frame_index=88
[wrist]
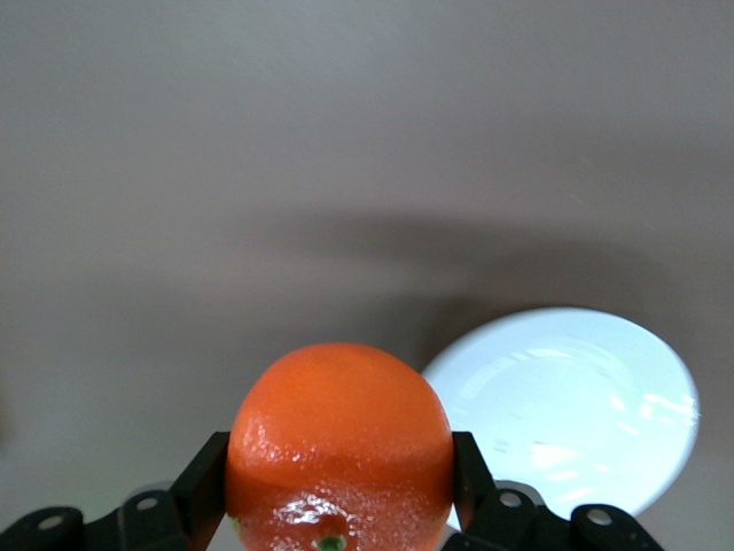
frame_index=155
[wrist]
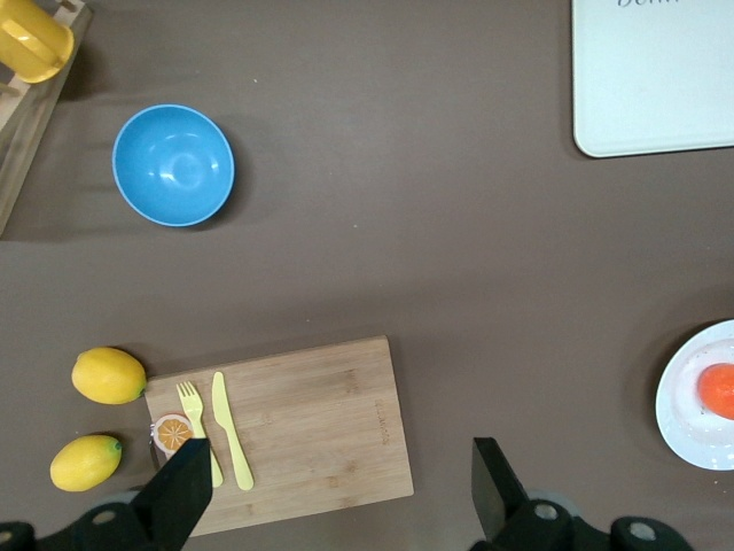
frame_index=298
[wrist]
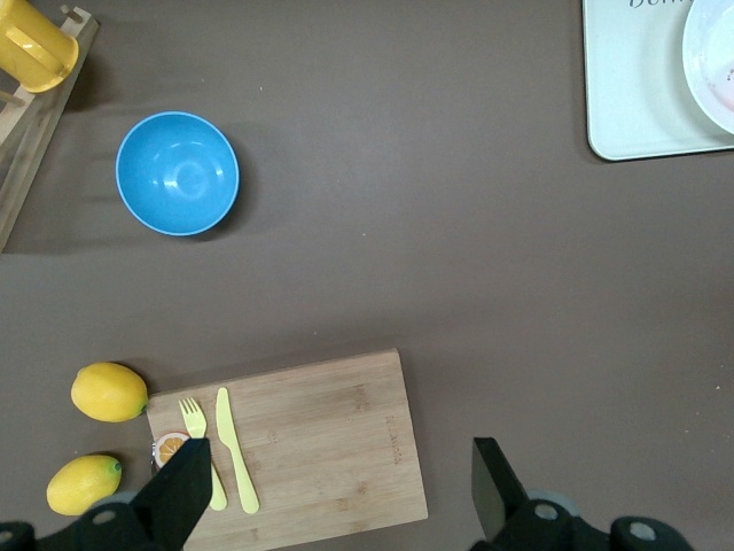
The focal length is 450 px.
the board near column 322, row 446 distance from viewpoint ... 57.3 centimetres
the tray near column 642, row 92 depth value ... 54.8 centimetres
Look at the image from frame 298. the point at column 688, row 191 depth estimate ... 56.6 centimetres
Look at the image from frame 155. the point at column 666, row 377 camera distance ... 61.5 centimetres
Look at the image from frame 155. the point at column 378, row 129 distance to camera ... 55.8 centimetres
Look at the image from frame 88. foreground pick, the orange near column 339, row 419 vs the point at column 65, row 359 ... the orange near column 339, row 419
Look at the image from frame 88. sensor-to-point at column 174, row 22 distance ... 27.3 centimetres
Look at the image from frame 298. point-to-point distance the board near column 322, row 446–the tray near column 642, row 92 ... 60.3 centimetres
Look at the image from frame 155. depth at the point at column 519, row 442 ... 63.9 centimetres
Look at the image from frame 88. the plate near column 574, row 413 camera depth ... 36.3 centimetres
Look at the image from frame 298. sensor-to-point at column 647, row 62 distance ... 54.4 centimetres
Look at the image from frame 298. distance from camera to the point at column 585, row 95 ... 54.7 centimetres
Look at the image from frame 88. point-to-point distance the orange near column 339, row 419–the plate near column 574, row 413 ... 30.4 centimetres
